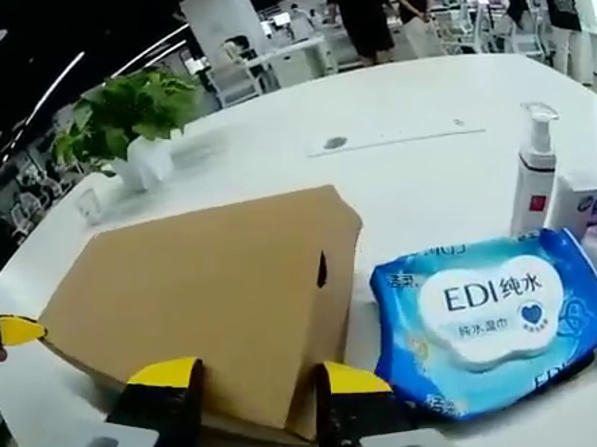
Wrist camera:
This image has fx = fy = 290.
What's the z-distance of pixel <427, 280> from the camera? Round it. 7 inches
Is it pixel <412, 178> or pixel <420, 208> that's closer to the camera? Pixel <420, 208>
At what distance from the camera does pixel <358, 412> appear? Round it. 3 inches
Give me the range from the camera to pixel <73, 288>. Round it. 8 inches
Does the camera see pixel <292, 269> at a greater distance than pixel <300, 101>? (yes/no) No
